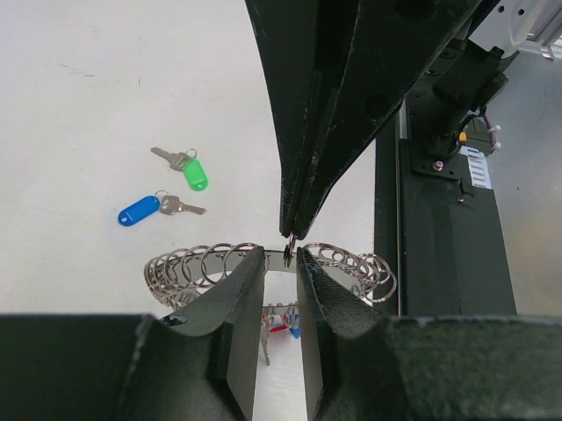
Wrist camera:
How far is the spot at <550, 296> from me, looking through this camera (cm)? approximately 40.4 centimeters
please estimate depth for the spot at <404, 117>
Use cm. approximately 51.6 centimeters
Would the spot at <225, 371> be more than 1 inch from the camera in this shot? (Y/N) Y
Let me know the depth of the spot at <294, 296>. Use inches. approximately 14.4 inches
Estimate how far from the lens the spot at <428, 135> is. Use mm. approximately 488 millimeters
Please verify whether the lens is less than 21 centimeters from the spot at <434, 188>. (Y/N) N
